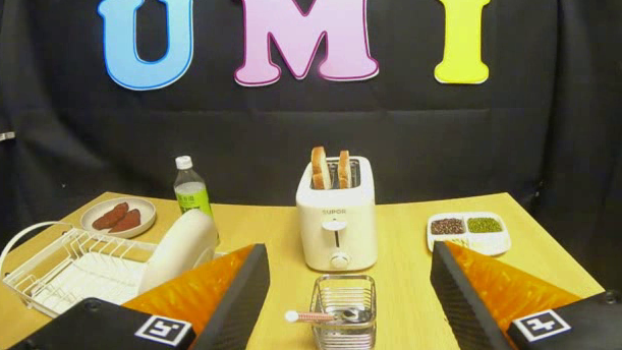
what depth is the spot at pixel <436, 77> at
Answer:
74.4 centimetres
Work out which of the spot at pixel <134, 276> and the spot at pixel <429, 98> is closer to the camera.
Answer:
the spot at pixel <134, 276>
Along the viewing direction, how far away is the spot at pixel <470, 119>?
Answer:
78.5 centimetres
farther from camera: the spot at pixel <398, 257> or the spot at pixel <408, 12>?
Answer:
the spot at pixel <408, 12>
